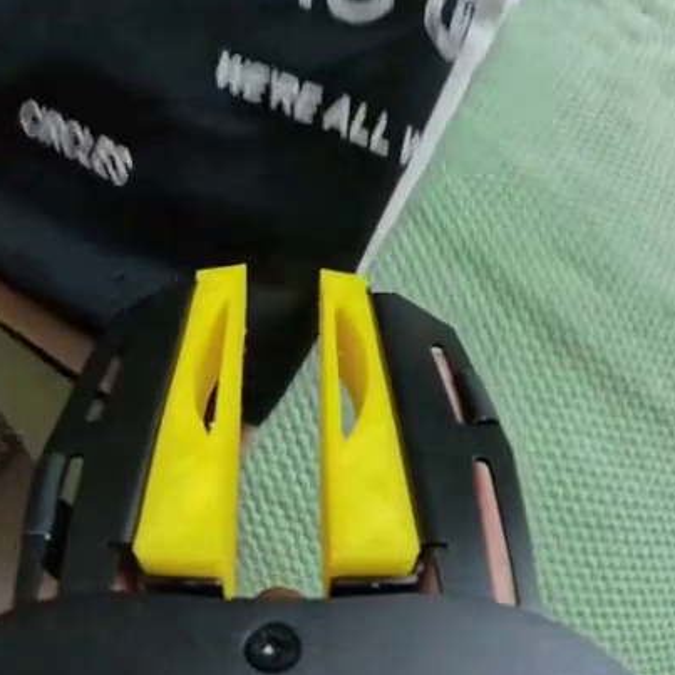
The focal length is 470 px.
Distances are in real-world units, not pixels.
The estimated distance from the point at 81,237 to the point at 96,255 is 0.4 inches.
Seen from the camera, the point at 109,191 lies at a depth of 6.2 inches.
The point at 2,260 appears at a camera distance of 5.9 inches.
Relative to the camera, the point at 153,277 sits at a depth of 6.4 inches.
The point at 181,178 sits 6.3 inches from the camera.
